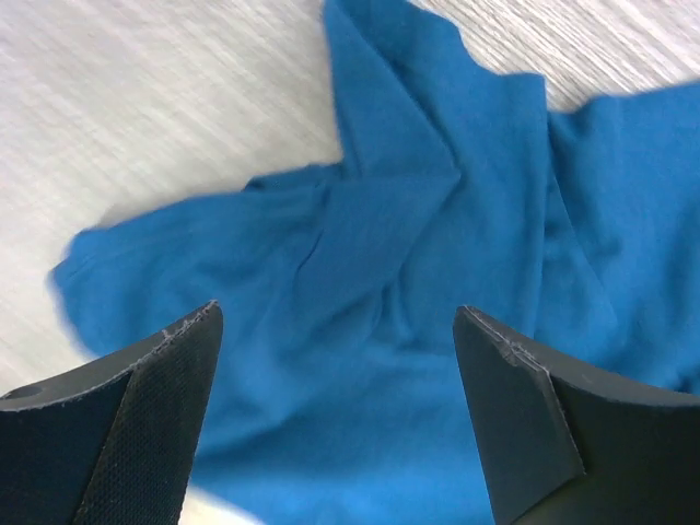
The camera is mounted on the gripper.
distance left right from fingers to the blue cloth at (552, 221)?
From here, 0.098 m right.
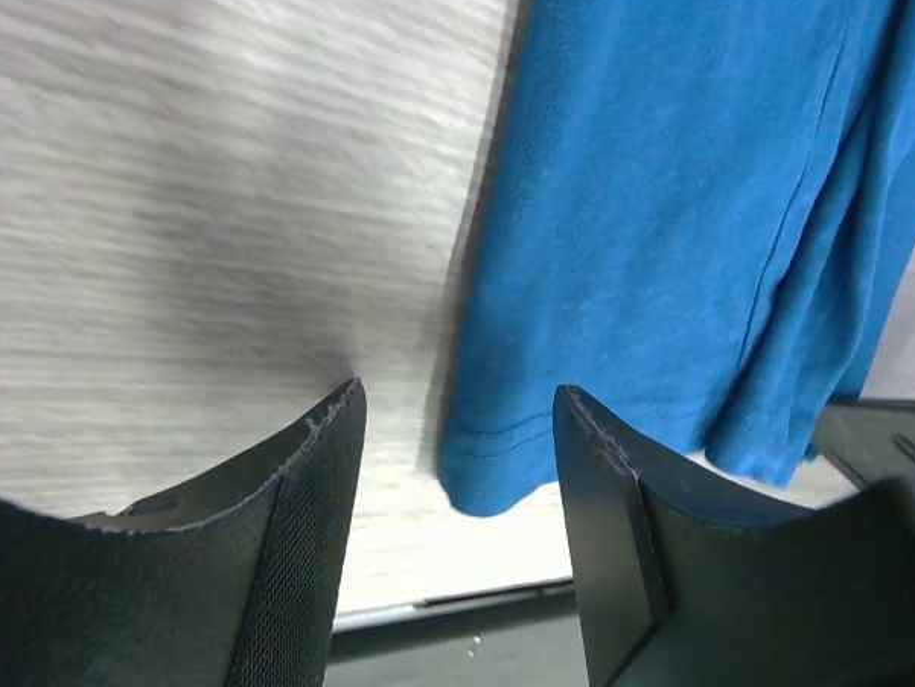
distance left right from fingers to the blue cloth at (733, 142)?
From here, 0.078 m right.
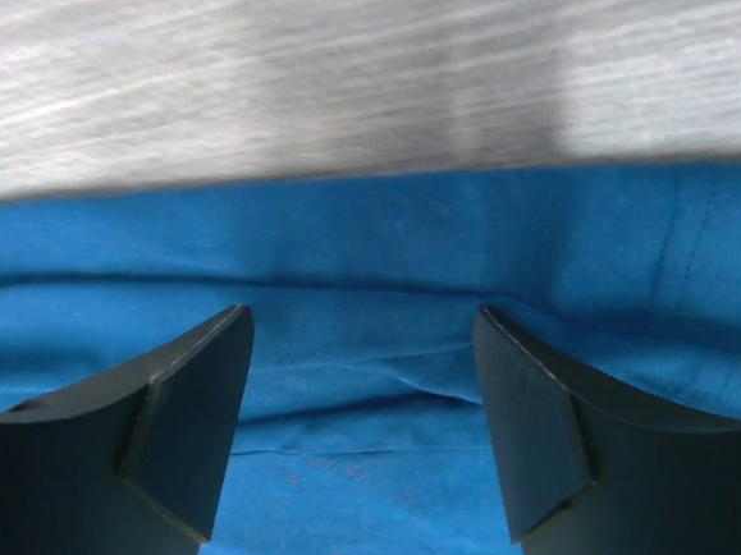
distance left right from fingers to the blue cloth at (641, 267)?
From here, 0.077 m right.
